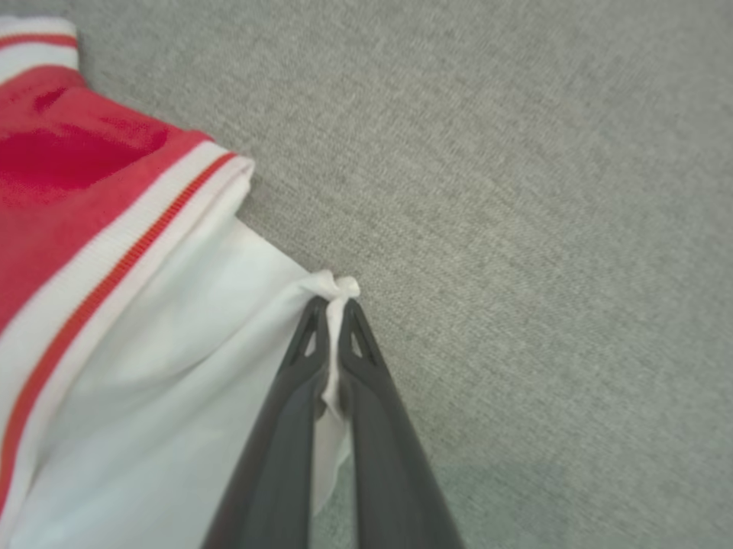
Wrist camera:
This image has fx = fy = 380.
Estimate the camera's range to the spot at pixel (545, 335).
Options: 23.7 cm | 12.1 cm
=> 12.1 cm
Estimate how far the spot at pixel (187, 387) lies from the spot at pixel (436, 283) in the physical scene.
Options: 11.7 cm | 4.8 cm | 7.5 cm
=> 7.5 cm
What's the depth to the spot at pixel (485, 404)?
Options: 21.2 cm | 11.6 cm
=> 11.6 cm
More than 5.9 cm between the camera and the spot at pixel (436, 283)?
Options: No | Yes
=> Yes
